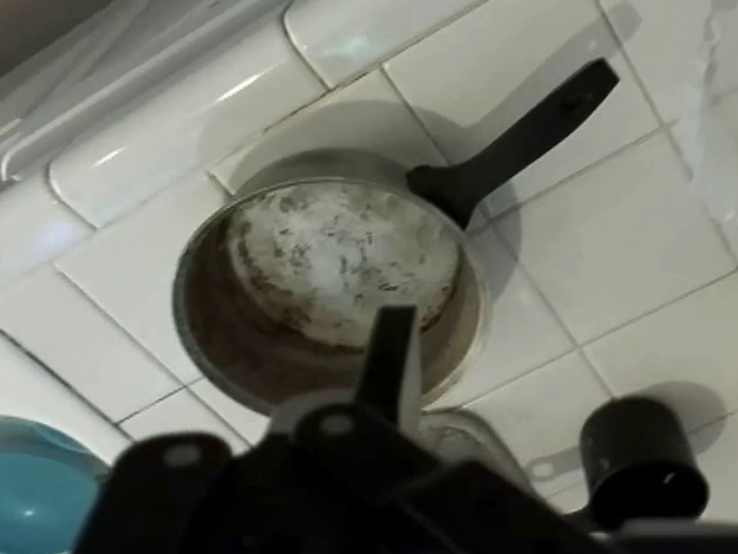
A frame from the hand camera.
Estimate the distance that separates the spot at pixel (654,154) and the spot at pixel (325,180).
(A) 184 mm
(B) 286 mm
(A) 184 mm
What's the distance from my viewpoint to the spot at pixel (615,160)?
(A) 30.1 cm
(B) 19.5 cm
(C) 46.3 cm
(C) 46.3 cm
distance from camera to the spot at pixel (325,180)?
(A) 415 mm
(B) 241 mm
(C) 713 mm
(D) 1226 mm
(A) 415 mm
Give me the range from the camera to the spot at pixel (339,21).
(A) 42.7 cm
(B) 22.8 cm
(A) 42.7 cm
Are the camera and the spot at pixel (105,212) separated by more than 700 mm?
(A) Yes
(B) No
(B) No
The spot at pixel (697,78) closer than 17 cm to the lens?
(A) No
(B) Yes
(A) No
